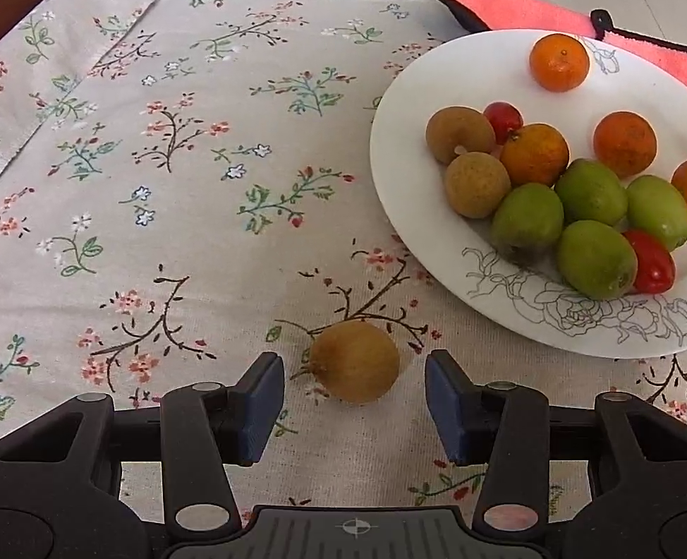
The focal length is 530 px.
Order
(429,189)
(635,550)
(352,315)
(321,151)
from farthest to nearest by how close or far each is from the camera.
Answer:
(321,151), (429,189), (352,315), (635,550)

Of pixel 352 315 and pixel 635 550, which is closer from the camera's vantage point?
pixel 635 550

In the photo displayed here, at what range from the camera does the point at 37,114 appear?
271 millimetres

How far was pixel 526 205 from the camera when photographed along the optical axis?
19.1cm

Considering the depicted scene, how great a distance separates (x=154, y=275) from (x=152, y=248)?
1.4 centimetres

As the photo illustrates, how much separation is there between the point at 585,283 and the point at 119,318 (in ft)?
0.589

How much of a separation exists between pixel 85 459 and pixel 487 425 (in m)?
0.072

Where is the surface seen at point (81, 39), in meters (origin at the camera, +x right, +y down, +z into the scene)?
(-0.180, -0.159, 0.299)

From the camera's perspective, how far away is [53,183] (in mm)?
239

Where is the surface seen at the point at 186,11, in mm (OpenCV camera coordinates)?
(-115, -190, 332)

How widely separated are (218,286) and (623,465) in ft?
0.542

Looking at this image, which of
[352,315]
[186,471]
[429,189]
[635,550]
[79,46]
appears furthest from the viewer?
[79,46]

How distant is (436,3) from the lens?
13.03 inches

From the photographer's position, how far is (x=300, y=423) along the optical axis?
0.578 feet

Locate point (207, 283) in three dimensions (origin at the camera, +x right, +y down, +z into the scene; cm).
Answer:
(-5.4, 0.2, 20.6)

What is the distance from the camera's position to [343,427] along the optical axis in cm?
17.5

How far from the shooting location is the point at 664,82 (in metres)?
0.249

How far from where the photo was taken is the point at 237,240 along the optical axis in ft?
0.713

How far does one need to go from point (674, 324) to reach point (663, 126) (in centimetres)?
12.8

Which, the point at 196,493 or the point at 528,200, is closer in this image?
the point at 196,493

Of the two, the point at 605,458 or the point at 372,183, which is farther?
the point at 372,183

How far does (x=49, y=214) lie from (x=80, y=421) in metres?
0.179

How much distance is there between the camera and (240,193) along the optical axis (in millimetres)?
233
